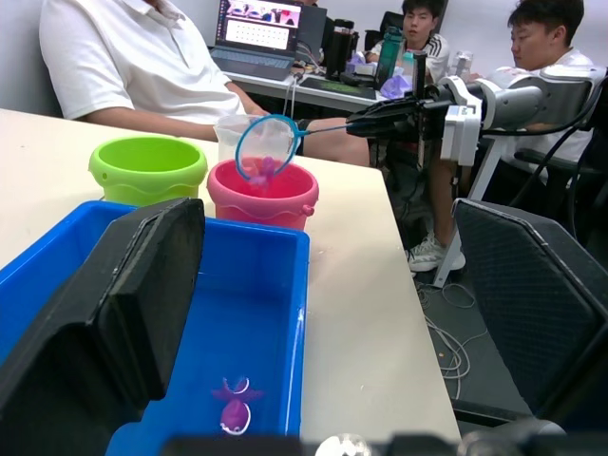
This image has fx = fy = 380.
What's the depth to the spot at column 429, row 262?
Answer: About 157.3 centimeters from the camera.
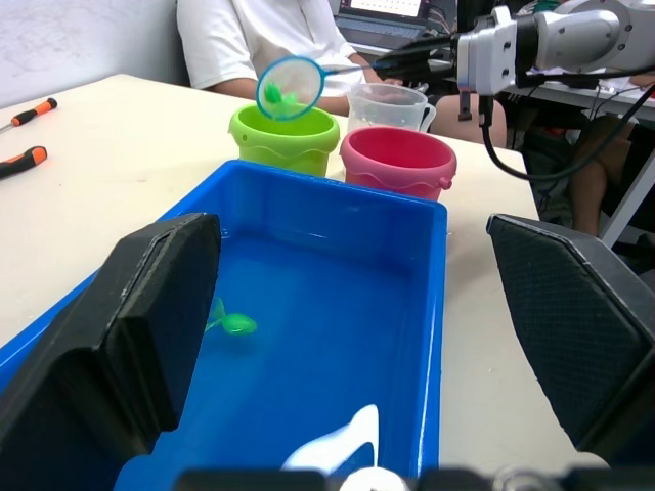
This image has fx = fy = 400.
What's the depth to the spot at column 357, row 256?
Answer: About 35.7 centimeters from the camera.
